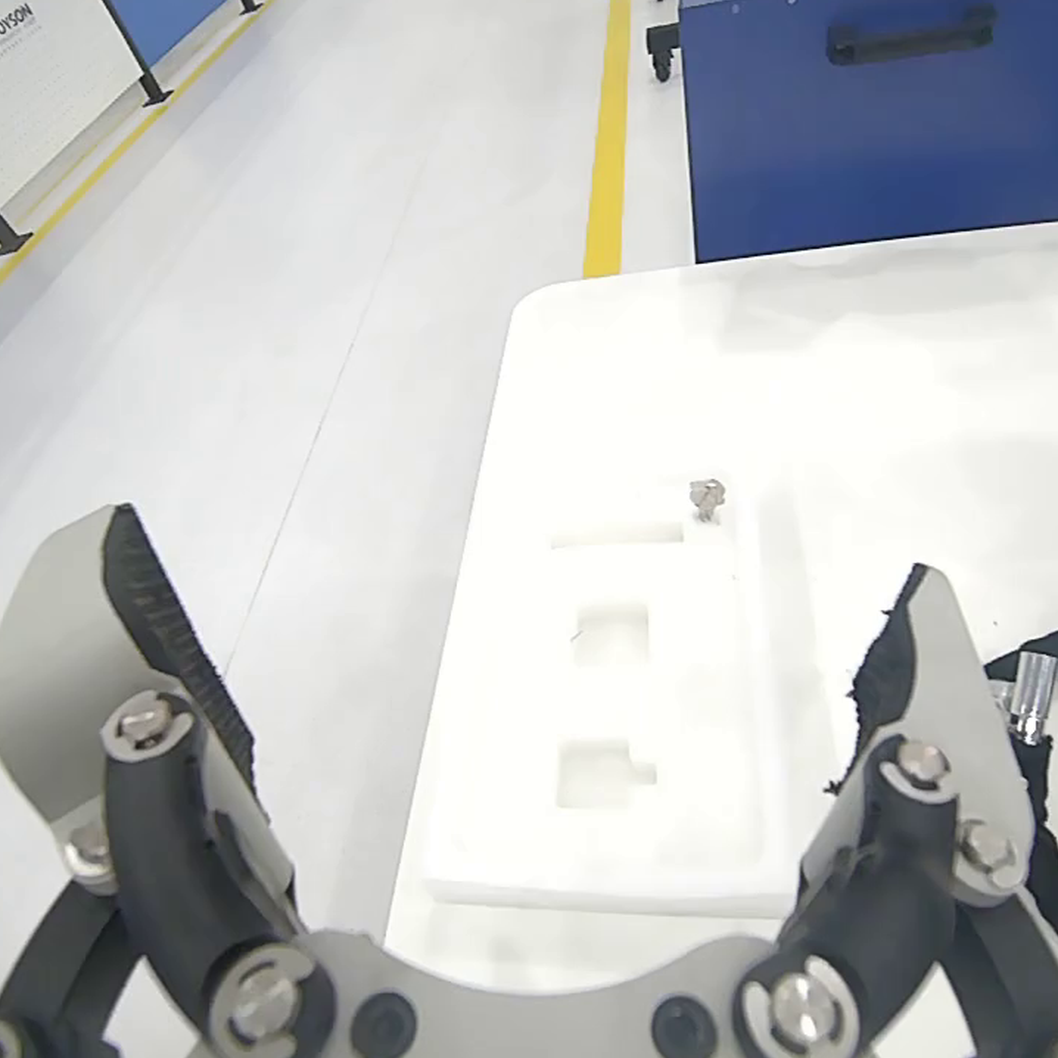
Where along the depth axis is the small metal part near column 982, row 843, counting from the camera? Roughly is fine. roughly 0.07 m
